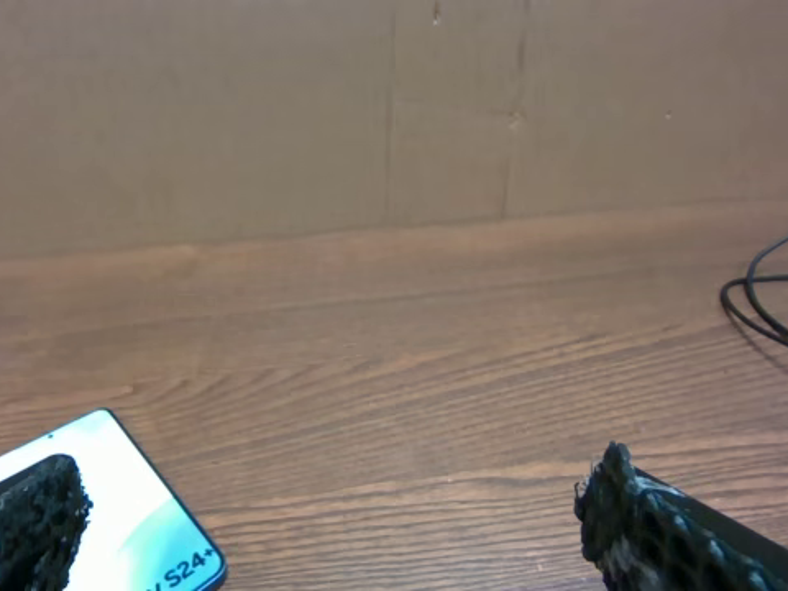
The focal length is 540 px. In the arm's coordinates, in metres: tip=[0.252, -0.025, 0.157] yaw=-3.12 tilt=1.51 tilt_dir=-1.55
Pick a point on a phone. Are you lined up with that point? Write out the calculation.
Phone: at (132, 517)
Where the gripper would land if it went straight down: below the image
Error right in the image ~ -0.111 m
Error up in the image ~ 0.118 m
Image right, in the arm's axes = (cos(yaw), sin(yaw)) = (cos(-3.12), sin(-3.12)) = (-1.000, -0.022)
Image up, in the arm's axes = (-sin(yaw), cos(yaw)) = (0.022, -1.000)
Move = error right * image right + error up * image up = -0.111 * (-1.000, -0.022) + 0.118 * (0.022, -1.000) = (0.114, -0.116) m
Target = tip + move = (0.252, -0.025) + (0.114, -0.116) = (0.366, -0.141) m
Length of the move = sqrt(0.114**2 + (-0.116)**2) = 0.163 m
Lined up (within 0.02 m)? 0.163 >= 0.02, so no
